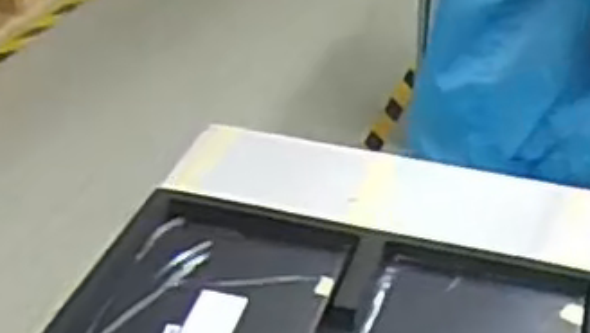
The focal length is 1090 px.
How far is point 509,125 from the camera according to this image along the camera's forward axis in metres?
1.340

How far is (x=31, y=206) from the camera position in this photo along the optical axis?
1916 mm

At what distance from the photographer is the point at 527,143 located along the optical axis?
4.382 ft

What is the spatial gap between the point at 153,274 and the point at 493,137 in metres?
0.565

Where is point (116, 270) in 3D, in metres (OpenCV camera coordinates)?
(-0.153, 0.089, 0.958)

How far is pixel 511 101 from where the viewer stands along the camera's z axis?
1337 millimetres

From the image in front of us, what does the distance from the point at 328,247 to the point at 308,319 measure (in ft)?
0.291

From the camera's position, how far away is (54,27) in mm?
2417

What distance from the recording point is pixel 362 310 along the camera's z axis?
0.914 metres

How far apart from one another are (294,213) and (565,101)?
1.503 ft

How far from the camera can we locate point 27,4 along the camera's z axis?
8.196 ft

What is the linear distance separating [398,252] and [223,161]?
0.202 m

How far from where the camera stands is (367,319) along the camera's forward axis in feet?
2.975

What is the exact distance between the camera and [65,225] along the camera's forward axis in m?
1.874

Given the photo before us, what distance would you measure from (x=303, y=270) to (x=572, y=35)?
52.1 centimetres

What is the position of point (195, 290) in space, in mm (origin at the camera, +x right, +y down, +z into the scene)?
(-82, 102, 921)

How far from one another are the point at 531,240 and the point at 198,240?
1.025 ft

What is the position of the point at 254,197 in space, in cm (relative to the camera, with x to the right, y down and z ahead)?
(-3.7, 2.8, 102.0)
